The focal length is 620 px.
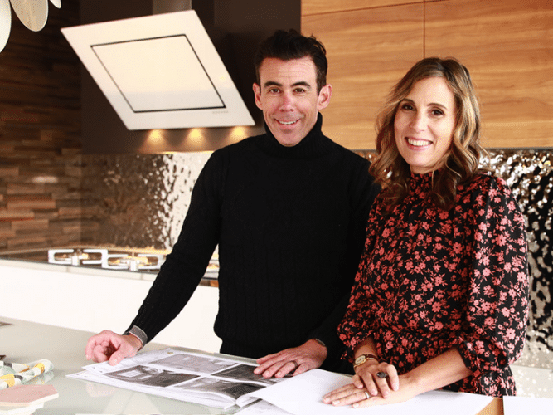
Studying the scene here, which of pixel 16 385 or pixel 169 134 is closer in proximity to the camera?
pixel 16 385

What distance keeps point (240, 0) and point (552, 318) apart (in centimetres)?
204

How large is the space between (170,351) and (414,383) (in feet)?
1.86

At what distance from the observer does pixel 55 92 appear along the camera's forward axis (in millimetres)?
3811

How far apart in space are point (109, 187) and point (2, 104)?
29.8 inches

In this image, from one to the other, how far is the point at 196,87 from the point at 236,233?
1678 millimetres

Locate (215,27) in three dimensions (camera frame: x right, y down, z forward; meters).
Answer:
(-0.29, -0.86, 2.99)

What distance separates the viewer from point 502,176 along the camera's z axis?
2.63 m

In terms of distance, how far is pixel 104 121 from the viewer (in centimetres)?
367

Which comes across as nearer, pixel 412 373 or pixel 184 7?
pixel 412 373

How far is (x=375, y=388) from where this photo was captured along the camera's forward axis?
1025mm

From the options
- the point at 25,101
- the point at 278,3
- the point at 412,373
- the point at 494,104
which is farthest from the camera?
the point at 25,101

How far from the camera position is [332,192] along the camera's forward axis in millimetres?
1571

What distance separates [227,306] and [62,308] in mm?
1853

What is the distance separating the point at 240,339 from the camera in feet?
5.19

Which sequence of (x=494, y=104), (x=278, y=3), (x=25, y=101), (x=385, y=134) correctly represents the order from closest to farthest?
(x=385, y=134) → (x=494, y=104) → (x=278, y=3) → (x=25, y=101)

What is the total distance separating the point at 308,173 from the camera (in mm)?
1590

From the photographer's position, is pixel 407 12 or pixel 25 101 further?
pixel 25 101

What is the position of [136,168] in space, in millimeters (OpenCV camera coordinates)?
(-816, -229, 3622)

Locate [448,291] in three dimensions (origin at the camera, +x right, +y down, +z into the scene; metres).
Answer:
(0.31, 0.15, 1.12)

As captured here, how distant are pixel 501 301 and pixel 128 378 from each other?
2.25 feet

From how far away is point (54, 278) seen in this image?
316cm

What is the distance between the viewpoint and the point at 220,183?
1.64m
